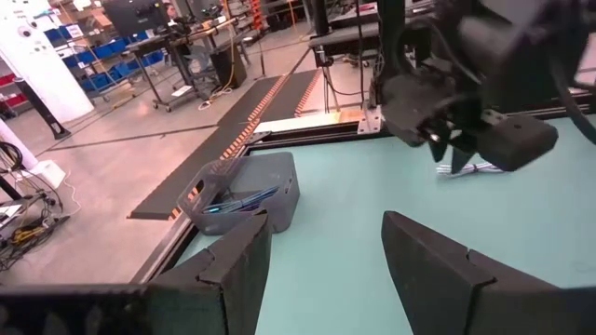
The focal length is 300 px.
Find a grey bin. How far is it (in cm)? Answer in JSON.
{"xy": [237, 177], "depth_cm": 67.2}
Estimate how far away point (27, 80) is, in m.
4.361
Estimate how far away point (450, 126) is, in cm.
30.5
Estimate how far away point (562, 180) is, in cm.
45.1
